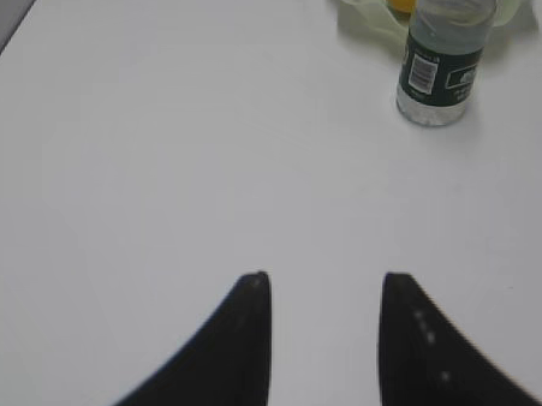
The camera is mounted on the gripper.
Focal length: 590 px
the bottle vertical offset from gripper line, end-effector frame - Up: 15 mm
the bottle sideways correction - Right: 93 mm
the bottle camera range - 414 mm
